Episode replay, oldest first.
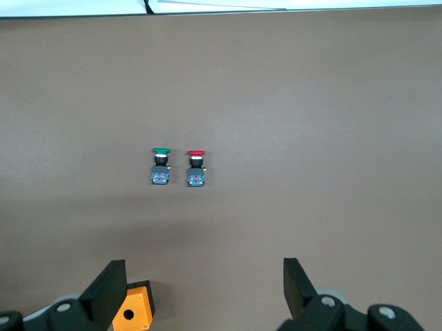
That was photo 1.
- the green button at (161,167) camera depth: 58.0 centimetres.
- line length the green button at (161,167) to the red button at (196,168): 7.6 centimetres.
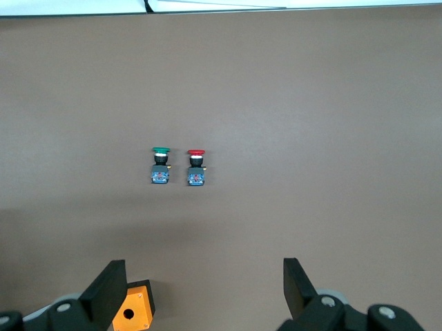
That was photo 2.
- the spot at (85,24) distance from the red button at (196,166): 40.0 centimetres.
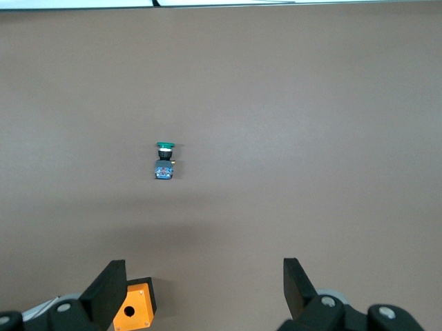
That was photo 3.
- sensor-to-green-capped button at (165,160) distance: 56.9 centimetres.
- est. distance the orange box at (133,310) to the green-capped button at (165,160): 31.6 centimetres.
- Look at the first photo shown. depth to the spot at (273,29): 60.4 centimetres.
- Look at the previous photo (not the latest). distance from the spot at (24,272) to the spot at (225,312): 47.1 centimetres.
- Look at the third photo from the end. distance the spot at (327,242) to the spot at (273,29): 51.0 centimetres.
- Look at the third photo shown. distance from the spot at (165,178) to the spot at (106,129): 17.3 centimetres.
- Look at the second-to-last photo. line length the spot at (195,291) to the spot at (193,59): 53.3 centimetres.
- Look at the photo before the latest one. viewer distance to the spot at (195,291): 62.1 centimetres.
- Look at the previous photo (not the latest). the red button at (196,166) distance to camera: 58.9 centimetres.
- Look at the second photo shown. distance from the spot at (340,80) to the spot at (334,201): 28.3 centimetres.
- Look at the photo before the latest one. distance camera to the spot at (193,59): 59.8 centimetres.
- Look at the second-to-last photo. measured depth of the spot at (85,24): 58.5 centimetres.
